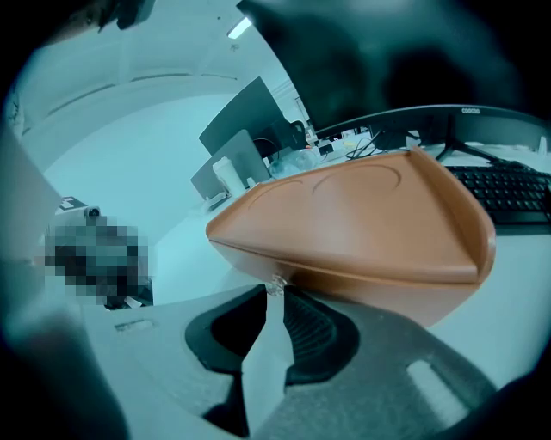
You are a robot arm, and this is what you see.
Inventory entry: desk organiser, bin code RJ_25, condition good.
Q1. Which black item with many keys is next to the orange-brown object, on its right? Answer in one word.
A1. Keyboard

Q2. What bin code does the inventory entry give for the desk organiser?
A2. The bin code given for the desk organiser is RJ_25.

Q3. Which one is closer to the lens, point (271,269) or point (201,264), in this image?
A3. Point (271,269).

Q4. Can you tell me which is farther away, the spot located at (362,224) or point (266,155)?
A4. Point (266,155).

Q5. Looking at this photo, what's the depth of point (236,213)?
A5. Approx. 19.2 cm.

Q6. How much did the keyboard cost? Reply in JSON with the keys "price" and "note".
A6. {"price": null, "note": "The photo can't show what the keyboard cost."}

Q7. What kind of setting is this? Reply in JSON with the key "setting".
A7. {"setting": "an indoor workspace with a desk"}

